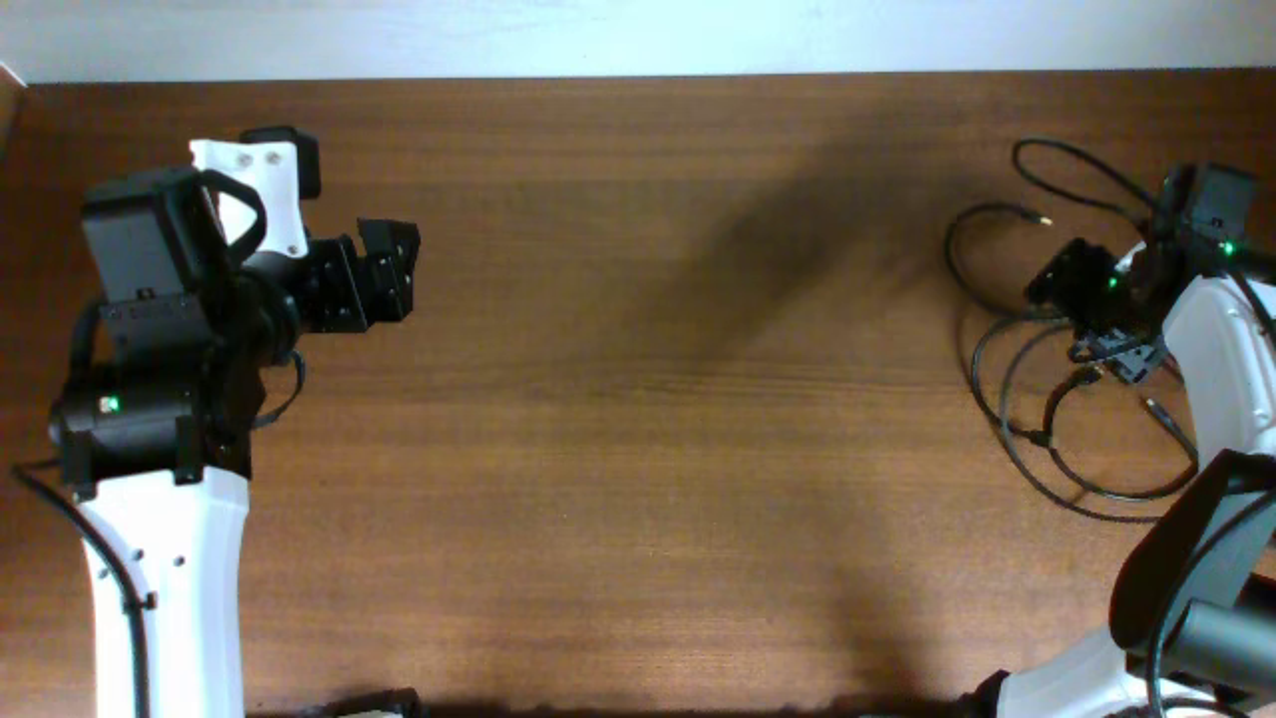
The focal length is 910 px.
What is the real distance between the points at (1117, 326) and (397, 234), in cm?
56.7
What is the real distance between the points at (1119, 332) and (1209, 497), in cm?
31.6
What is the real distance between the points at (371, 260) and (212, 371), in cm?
16.2
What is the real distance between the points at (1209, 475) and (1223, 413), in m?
0.07
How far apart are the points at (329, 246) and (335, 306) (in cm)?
4.2
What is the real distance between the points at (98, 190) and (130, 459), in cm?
15.1
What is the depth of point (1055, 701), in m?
0.61
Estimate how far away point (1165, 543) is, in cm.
48.7
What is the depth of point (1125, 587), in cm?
51.6
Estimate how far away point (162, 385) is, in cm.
42.9
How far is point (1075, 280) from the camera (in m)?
0.78
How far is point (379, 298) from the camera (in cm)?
59.8
